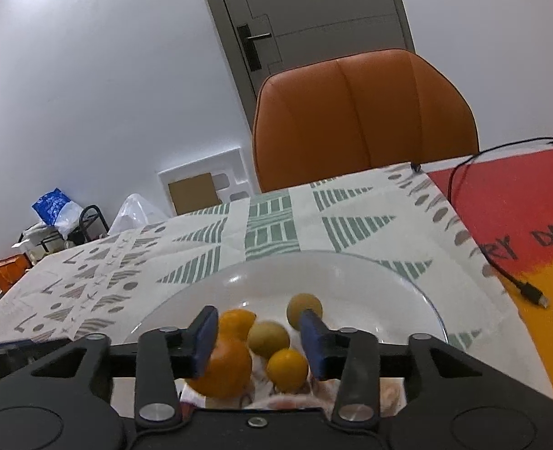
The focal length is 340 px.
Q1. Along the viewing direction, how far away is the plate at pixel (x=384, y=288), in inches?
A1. About 7.9in.

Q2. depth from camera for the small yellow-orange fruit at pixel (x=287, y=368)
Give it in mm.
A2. About 178mm.

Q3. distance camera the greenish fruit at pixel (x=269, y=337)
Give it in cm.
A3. About 20.1cm.

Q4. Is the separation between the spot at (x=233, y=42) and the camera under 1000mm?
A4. No.

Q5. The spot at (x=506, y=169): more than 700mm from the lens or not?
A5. No.

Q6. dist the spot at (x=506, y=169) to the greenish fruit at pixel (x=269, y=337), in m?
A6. About 0.372m.

